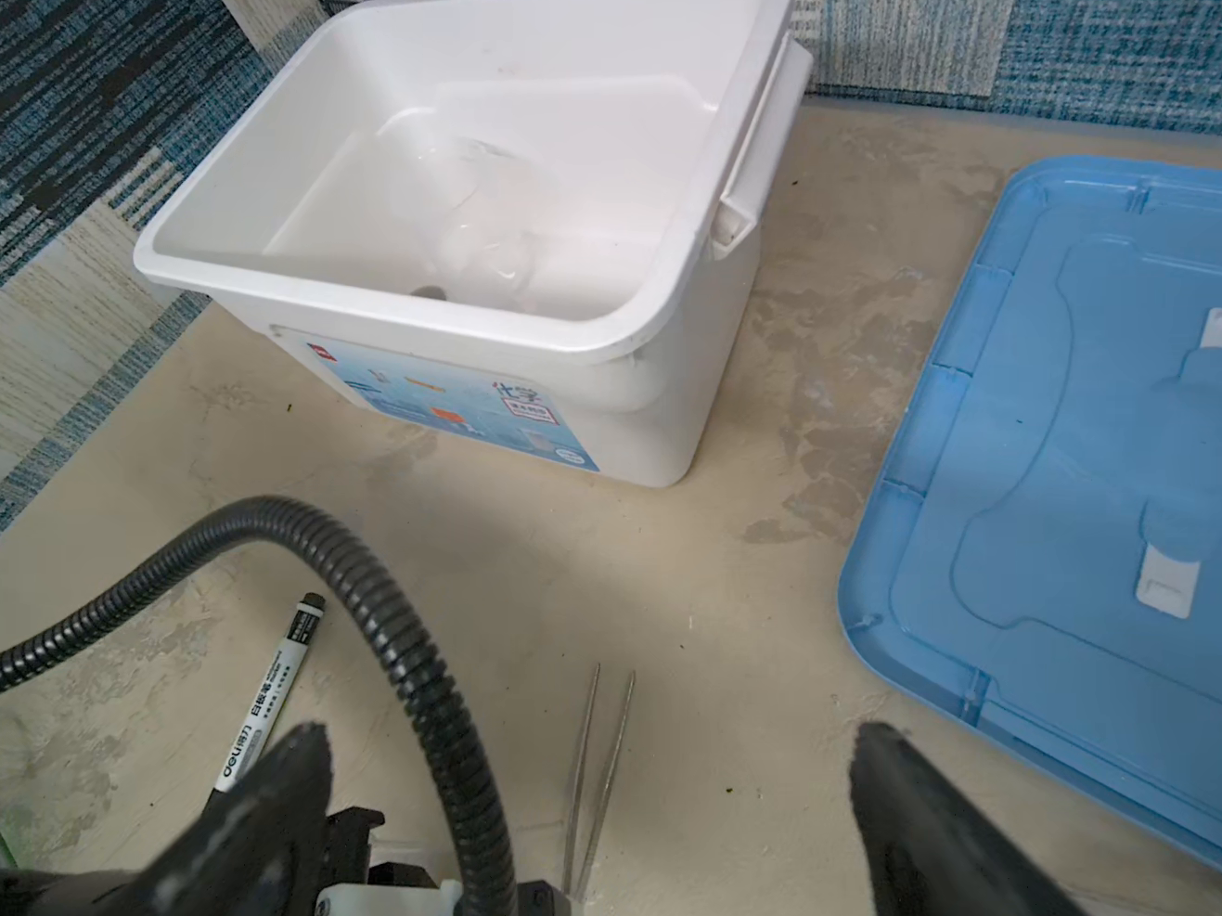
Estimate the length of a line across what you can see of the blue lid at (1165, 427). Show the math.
Real span ≈ 33.9 cm
Edges: (1165, 165), (1165, 835)
Span in the image = 835 - 165 = 670 px
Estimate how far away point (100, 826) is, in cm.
37.4
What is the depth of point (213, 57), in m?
0.63
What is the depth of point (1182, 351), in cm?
32.5
